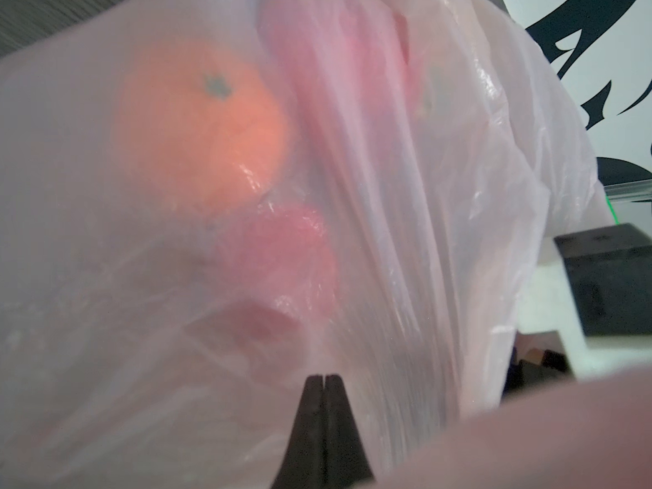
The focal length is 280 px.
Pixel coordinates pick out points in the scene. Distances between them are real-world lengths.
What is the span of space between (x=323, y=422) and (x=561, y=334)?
0.089 metres

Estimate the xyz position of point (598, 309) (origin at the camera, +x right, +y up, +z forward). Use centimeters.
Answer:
(9.0, -2.0, 9.5)

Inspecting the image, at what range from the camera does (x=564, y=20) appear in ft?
1.548

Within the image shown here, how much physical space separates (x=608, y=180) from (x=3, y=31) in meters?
1.082

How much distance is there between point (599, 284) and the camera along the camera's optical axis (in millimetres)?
94

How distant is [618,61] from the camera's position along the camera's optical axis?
19.78 inches

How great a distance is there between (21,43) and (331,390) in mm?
180

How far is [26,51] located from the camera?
113mm

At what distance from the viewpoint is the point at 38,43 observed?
0.378 ft

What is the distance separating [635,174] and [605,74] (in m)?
0.327

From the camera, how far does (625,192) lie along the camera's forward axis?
28.86 inches

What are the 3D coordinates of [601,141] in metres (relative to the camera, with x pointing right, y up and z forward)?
(0.636, 0.224, 0.651)

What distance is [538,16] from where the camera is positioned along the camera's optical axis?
474 millimetres

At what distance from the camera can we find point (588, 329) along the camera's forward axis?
9.7cm

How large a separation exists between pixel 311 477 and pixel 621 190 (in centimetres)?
104.3

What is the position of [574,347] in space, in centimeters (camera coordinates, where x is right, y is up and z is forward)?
(8.7, -3.4, 10.1)

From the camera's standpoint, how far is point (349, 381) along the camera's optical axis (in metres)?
0.172
